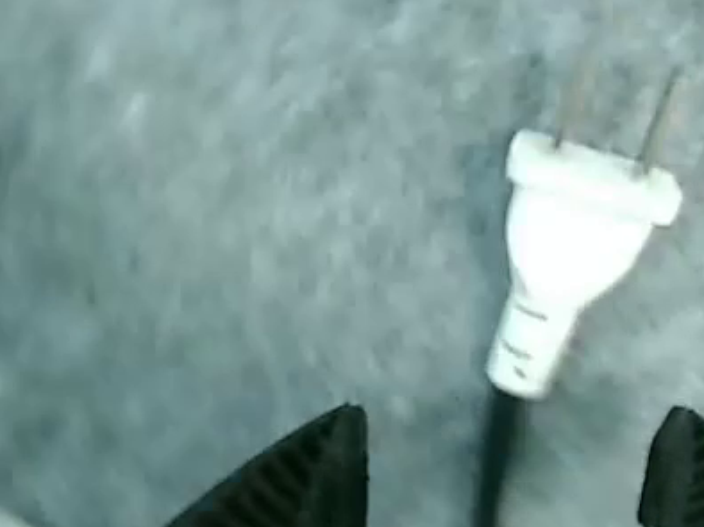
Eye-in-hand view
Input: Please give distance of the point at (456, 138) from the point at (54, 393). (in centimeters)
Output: Roughly 8.2 centimeters.
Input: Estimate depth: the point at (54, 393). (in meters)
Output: Roughly 0.143 meters.
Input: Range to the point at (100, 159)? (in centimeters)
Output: Roughly 12.7 centimeters.
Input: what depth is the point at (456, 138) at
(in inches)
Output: Roughly 4.6 inches.
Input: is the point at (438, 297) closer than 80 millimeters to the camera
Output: No.
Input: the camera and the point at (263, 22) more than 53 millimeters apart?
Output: Yes.
